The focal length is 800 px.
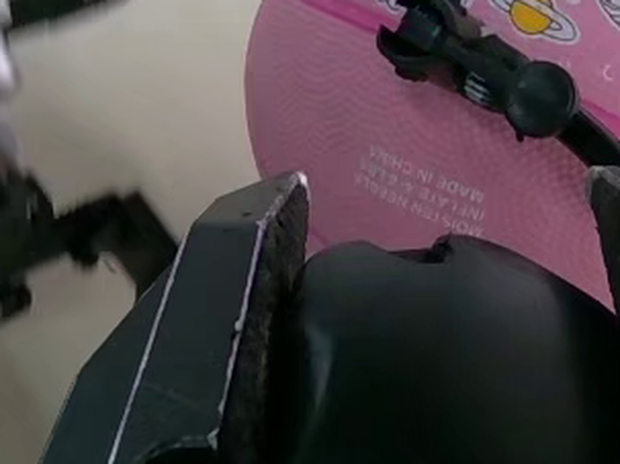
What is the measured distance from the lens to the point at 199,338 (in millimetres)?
67

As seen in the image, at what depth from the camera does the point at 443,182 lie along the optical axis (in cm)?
19.3

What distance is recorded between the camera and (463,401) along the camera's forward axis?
0.07m

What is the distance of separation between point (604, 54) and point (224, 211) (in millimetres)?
125

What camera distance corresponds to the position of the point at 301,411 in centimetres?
6.9

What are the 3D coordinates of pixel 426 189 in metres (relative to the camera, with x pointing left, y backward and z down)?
(-0.029, -0.195, -0.011)

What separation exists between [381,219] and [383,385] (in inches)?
5.45

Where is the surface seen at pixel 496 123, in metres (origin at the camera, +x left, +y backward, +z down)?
(-0.043, -0.180, -0.025)

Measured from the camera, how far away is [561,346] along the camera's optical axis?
0.07m

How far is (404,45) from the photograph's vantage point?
16.5cm

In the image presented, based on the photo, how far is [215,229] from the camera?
0.08 meters

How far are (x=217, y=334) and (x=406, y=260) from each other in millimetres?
24

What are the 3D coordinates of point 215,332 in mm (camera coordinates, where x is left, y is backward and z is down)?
(7, -67, 8)

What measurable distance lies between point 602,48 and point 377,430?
0.451ft

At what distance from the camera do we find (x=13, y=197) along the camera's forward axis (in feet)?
0.62

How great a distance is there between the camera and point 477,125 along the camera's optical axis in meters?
0.18
